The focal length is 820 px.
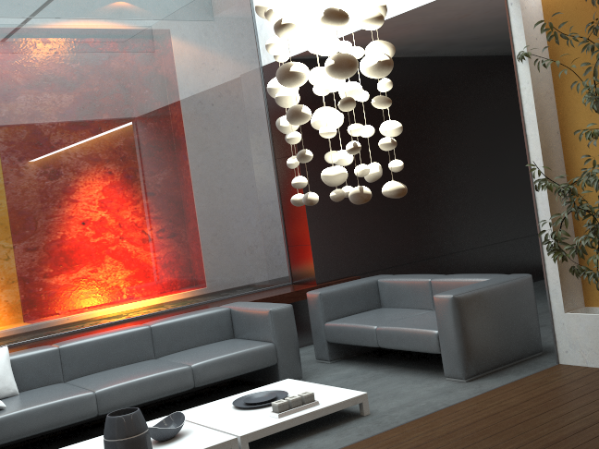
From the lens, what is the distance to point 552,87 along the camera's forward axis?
20.0 feet

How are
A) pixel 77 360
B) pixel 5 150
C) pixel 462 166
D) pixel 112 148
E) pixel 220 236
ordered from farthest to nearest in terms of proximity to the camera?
pixel 462 166 > pixel 220 236 > pixel 112 148 > pixel 5 150 > pixel 77 360

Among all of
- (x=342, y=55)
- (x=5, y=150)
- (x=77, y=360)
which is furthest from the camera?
(x=5, y=150)

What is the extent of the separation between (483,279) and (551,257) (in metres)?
0.77

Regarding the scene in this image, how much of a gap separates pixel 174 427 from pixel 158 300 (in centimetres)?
291

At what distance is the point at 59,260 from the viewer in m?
7.71

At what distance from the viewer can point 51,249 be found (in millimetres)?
7668

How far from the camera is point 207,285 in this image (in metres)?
8.50

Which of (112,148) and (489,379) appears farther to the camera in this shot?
(112,148)

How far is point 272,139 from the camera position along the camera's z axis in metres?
8.99

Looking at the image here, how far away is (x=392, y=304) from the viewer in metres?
7.70

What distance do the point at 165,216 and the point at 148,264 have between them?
503 millimetres

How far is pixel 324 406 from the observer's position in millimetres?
5457

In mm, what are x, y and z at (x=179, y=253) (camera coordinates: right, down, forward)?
(-1191, 287, 8356)

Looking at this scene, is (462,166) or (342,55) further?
(462,166)

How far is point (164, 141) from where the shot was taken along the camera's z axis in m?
8.32

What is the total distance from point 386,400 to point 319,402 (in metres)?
0.60

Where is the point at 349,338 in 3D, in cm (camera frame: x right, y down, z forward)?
(44, 99, 717)

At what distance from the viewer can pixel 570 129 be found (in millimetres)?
6021

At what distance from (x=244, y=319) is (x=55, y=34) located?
10.5 feet

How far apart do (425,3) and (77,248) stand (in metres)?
3.88

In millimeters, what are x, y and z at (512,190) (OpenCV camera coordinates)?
(2753, -433, 10415)

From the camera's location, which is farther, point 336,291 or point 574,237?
point 336,291
